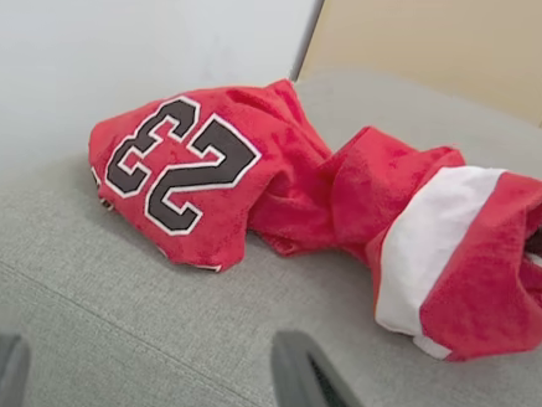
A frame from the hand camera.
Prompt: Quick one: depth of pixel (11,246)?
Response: I'd say 38.7 cm.

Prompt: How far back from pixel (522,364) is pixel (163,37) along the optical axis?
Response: It's 61.6 cm deeper.

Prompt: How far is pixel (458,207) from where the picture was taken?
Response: The depth is 35.8 cm.

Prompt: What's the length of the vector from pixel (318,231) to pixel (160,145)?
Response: approx 12.1 cm

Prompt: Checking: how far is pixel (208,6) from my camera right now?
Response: Somewhere near 112.1 cm.

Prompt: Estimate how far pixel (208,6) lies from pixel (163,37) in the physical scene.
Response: Roughly 13.5 cm in a straight line.

